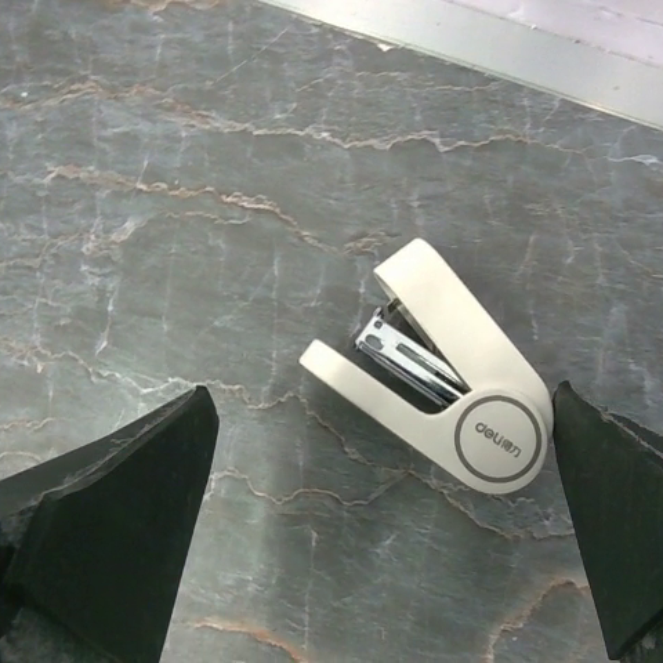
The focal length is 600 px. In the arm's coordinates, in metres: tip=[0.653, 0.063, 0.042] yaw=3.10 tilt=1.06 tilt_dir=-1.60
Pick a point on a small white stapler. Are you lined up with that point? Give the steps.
Small white stapler: at (482, 438)
Spot straight below the gripper: (382, 401)
Error right in the image ~ 0.024 m
Error up in the image ~ -0.010 m
Image right, in the arm's axes = (cos(yaw), sin(yaw)) = (cos(3.10), sin(3.10)) = (-0.999, 0.042)
Image up, in the arm's axes = (-sin(yaw), cos(yaw)) = (-0.042, -0.999)
Move = error right * image right + error up * image up = 0.024 * (-0.999, 0.042) + (-0.010) * (-0.042, -0.999) = (-0.024, 0.011) m
Target = tip + move = (0.653, 0.063) + (-0.024, 0.011) = (0.629, 0.074) m
Length of the move = sqrt((-0.024)**2 + 0.011**2) = 0.026 m
Lined up (within 0.02 m)? 0.026 >= 0.02, so no
